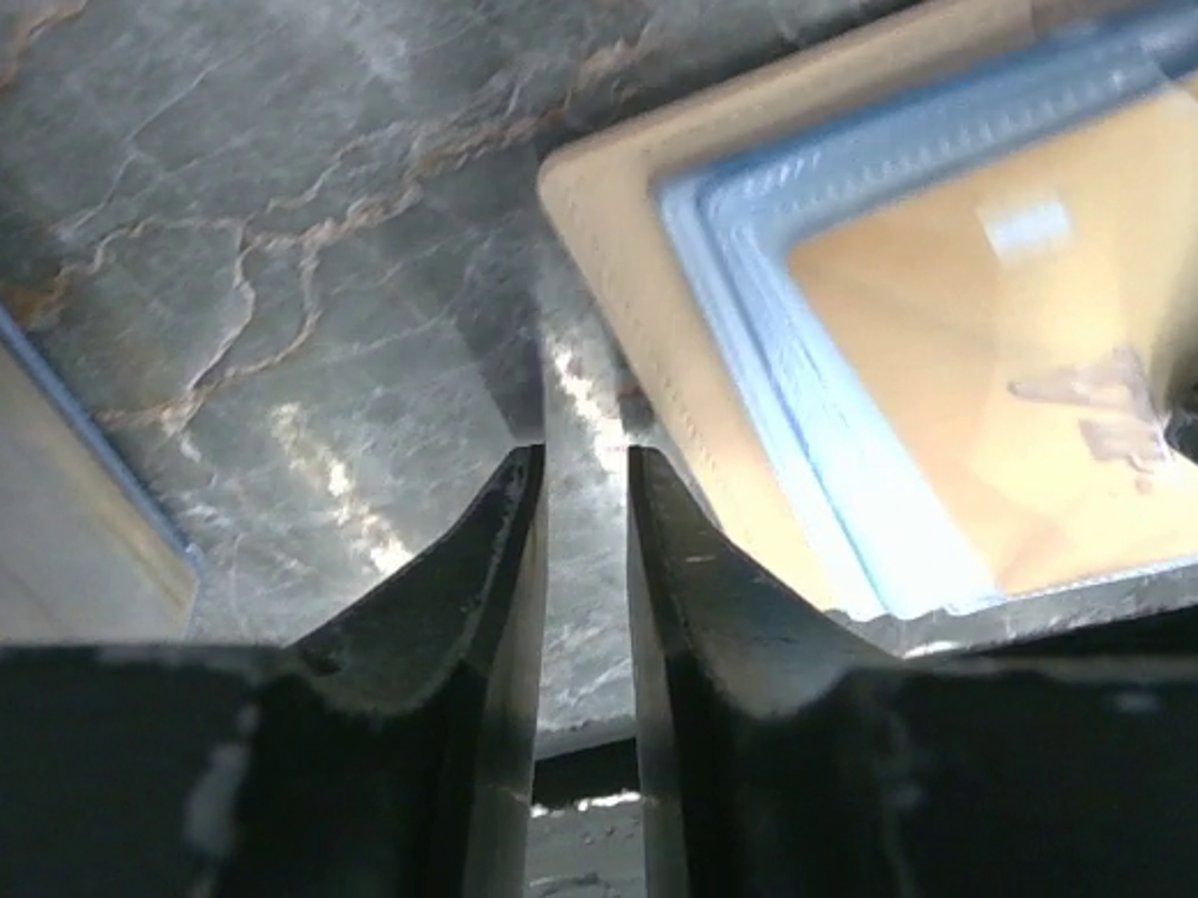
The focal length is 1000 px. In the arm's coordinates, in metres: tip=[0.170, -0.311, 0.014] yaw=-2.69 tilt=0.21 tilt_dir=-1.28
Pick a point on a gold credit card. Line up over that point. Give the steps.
Gold credit card: at (1102, 275)
Spot straight below the gripper: (584, 443)
Error right in the image ~ 0.060 m
Error up in the image ~ 0.042 m
Image right, in the arm's axes = (cos(yaw), sin(yaw)) = (cos(-2.69), sin(-2.69)) = (-0.900, -0.436)
Image up, in the arm's axes = (-sin(yaw), cos(yaw)) = (0.436, -0.900)
Move = error right * image right + error up * image up = 0.060 * (-0.900, -0.436) + 0.042 * (0.436, -0.900) = (-0.036, -0.064) m
New position = tip + move = (0.170, -0.311) + (-0.036, -0.064) = (0.134, -0.375) m
Distance to move = sqrt((-0.036)**2 + (-0.064)**2) = 0.073 m
Lined up already (within 0.02 m)? 0.073 >= 0.02, so no
